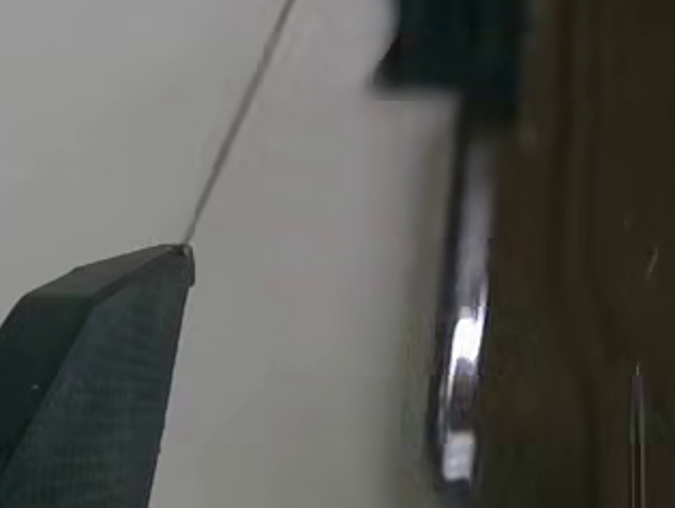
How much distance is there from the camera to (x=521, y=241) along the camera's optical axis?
0.525ft

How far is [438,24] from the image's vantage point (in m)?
0.181

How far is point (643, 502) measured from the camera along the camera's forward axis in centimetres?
14.0

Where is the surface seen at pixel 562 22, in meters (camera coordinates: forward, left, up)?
(0.172, -0.047, 0.049)

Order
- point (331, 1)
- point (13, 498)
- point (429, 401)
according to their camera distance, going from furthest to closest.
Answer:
point (331, 1) → point (429, 401) → point (13, 498)

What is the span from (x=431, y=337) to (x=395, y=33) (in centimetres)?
6.9

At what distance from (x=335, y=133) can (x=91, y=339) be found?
111mm

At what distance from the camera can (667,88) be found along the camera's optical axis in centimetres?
16.1

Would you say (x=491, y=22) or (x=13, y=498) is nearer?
(x=13, y=498)

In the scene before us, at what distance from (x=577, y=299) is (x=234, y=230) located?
0.070 meters

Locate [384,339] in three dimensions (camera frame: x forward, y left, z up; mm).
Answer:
(160, -9, -16)

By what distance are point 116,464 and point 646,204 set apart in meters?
0.113

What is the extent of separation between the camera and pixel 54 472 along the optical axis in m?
0.068

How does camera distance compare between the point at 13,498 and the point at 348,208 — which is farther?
the point at 348,208

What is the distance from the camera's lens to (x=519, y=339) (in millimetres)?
154

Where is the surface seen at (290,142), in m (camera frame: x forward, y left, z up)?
(0.180, 0.010, 0.024)

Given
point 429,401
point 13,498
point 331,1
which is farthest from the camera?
point 331,1

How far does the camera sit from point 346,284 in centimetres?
16.6

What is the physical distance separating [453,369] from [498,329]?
0.011m

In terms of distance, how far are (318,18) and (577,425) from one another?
0.104 meters

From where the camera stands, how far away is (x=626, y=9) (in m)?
0.169

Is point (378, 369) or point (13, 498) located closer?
point (13, 498)

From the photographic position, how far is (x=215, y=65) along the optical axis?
0.192 meters
